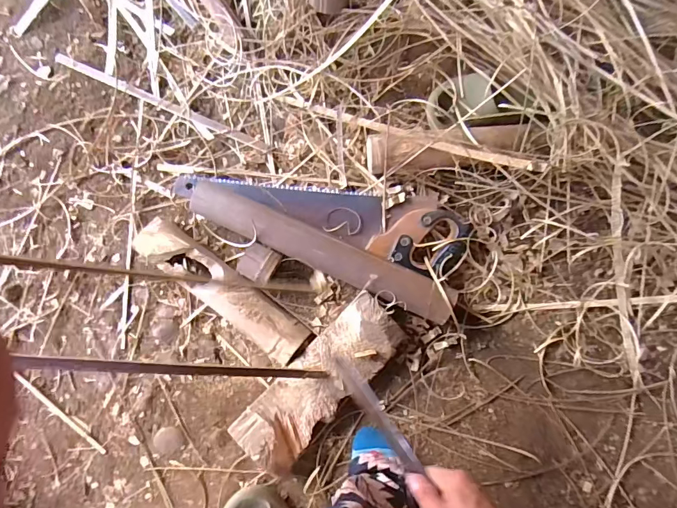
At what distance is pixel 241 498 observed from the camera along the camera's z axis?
0.62m

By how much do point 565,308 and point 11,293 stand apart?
91.7 cm

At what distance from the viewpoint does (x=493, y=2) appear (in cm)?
69.0

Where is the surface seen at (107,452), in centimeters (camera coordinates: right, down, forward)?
(-36.1, 31.0, 65.4)

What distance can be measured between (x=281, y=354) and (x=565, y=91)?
1.984 ft

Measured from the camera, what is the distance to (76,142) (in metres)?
0.74

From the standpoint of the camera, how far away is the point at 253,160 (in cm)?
73.9

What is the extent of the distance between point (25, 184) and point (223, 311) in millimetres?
428

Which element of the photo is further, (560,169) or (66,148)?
(66,148)

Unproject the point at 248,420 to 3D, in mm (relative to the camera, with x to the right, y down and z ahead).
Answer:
(-131, 243, 611)

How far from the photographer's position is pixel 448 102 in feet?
2.38

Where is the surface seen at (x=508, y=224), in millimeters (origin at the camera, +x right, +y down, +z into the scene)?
(296, -52, 728)

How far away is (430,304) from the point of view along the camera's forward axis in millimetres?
642

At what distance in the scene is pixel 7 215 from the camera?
0.72 meters

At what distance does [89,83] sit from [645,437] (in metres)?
1.12

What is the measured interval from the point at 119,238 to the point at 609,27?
883 millimetres

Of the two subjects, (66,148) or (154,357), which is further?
(66,148)

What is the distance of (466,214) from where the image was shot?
735 mm

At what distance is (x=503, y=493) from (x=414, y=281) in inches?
13.67

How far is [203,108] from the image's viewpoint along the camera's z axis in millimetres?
762
